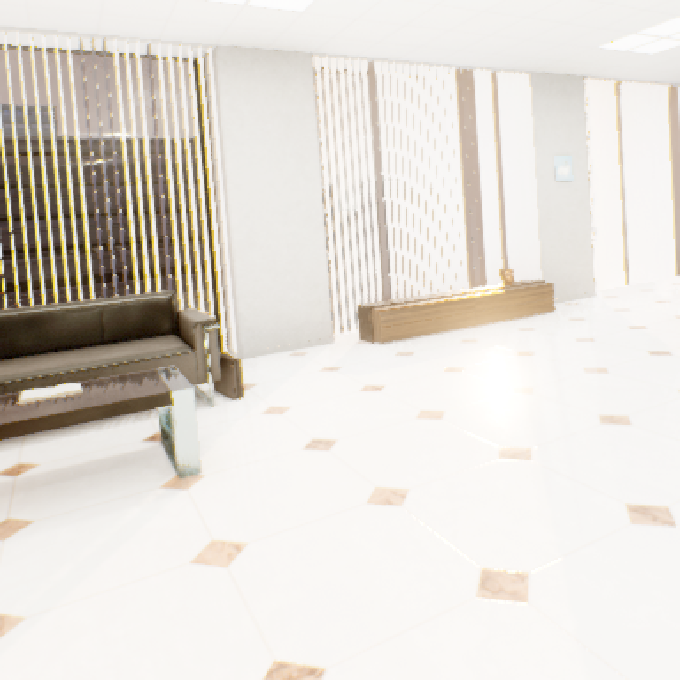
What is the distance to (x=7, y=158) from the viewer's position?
171ft

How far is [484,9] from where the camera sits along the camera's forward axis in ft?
14.7

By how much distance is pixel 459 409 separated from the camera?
12.0ft

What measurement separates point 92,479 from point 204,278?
6053 centimetres

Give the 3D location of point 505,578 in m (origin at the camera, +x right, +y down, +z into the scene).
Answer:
(0.56, 0.78, 2.02)

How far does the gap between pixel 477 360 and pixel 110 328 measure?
115 inches

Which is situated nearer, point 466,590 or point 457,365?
point 466,590

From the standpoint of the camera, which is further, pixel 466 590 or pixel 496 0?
pixel 496 0

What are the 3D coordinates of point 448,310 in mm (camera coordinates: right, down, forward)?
(1174, -344, 6021)

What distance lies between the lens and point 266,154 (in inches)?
214

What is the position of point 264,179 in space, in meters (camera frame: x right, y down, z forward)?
(-0.74, -1.60, 5.46)

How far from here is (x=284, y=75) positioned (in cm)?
537

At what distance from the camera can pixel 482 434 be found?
3.24 meters

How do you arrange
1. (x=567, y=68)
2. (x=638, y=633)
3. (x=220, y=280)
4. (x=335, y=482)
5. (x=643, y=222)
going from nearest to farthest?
(x=638, y=633) < (x=335, y=482) < (x=220, y=280) < (x=567, y=68) < (x=643, y=222)

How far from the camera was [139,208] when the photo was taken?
189 feet

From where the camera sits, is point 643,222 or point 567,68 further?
point 643,222

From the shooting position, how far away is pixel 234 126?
17.2ft

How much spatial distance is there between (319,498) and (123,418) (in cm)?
200

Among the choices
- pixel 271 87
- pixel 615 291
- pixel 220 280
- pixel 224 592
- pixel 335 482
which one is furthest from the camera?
pixel 615 291

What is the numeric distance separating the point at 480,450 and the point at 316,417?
116cm

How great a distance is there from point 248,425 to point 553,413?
1.88 m

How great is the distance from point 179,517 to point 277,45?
4.37 meters

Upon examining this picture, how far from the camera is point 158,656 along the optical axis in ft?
6.09
